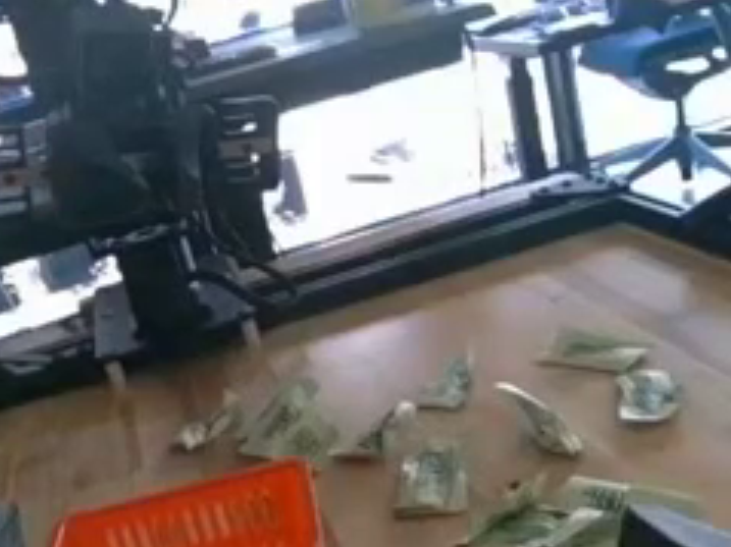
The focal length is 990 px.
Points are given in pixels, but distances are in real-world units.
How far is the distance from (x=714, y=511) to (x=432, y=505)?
0.12 meters

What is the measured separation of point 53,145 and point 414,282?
356mm

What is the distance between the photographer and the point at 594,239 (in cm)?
83.6

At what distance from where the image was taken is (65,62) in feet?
2.00

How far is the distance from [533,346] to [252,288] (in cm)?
27.8

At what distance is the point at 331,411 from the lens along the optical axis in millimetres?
584

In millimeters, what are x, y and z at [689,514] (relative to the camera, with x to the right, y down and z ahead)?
(132, 100, 418)

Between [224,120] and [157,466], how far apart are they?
0.22 m

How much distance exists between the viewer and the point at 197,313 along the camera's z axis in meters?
0.79

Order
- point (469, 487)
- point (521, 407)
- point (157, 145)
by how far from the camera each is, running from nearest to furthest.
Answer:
point (469, 487) < point (521, 407) < point (157, 145)

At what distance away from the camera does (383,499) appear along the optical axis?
18.76 inches

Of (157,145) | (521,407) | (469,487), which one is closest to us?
(469,487)

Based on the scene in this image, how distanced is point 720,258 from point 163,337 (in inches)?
16.41

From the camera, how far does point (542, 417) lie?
50.8 cm

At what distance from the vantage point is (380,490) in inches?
19.00

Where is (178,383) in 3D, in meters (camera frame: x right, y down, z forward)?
(-0.140, 0.082, 0.730)

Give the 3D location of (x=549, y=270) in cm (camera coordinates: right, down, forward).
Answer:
(13.2, 0.0, 75.9)

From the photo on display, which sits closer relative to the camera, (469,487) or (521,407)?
(469,487)

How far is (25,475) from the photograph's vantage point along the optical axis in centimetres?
63.0

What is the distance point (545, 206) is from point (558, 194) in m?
0.02

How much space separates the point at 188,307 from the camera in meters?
0.79

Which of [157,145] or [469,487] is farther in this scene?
[157,145]
